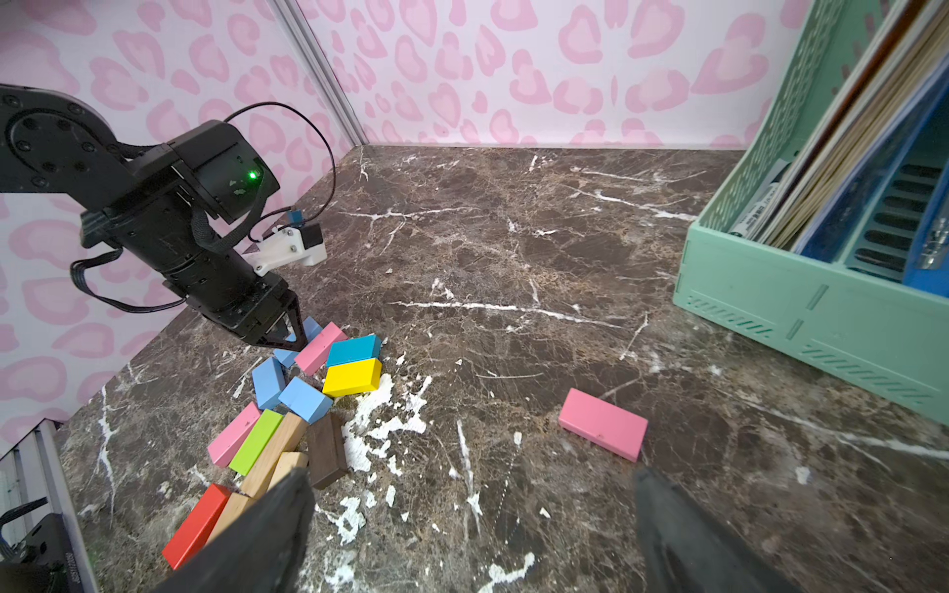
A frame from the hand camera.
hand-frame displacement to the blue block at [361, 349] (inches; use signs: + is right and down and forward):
-5.1, 5.2, 10.0
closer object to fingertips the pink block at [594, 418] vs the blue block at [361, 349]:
pink block
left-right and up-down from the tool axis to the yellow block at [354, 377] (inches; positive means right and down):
-5.1, 5.8
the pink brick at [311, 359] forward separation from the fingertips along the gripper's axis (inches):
10.3
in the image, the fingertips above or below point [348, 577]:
above
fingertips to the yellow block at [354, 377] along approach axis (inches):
8.8
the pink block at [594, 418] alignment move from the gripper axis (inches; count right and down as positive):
3.8, 4.3
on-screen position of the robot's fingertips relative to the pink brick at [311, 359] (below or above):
below
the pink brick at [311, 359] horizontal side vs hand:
left
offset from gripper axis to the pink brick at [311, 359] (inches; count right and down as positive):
-7.6, 6.0
